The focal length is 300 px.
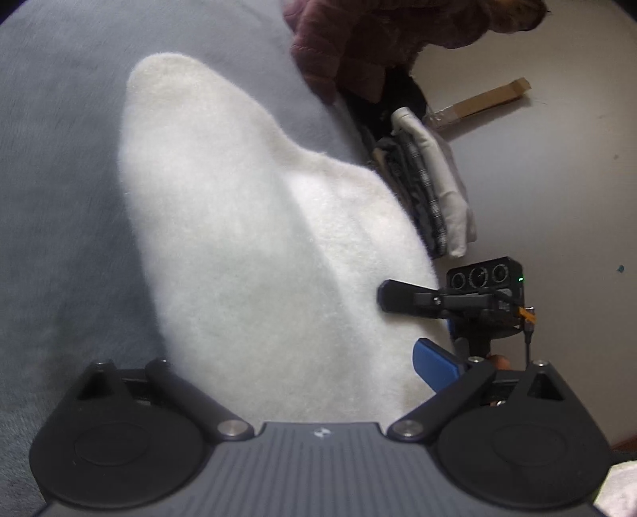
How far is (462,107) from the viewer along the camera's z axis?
53.01 inches

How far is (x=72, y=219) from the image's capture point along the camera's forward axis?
0.364 ft

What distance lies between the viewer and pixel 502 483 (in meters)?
0.04

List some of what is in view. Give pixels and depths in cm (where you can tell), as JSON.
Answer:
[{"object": "maroon garment", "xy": [358, 44], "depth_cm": 51.5}, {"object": "folded white fleece", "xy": [246, 247]}, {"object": "grey bed", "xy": [59, 167]}]

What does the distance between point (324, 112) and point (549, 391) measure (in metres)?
0.52

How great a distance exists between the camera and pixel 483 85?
1.28 meters

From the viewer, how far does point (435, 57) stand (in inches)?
53.64

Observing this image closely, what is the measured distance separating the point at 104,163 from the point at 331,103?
0.48 meters

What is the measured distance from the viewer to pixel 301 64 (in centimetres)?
44.5

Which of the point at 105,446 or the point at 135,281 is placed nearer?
the point at 105,446

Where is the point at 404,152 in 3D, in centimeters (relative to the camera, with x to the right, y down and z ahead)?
(14.4, -21.1, 49.1)

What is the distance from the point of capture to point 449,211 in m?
0.47

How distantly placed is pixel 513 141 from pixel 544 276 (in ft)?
2.63

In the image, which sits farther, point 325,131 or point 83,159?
point 325,131

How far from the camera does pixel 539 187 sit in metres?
1.32

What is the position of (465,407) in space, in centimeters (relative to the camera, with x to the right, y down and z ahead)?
(4.1, 3.9, 7.2)

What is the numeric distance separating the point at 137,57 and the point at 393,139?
0.45m

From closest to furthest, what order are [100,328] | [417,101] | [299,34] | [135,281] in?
[100,328] < [135,281] < [299,34] < [417,101]
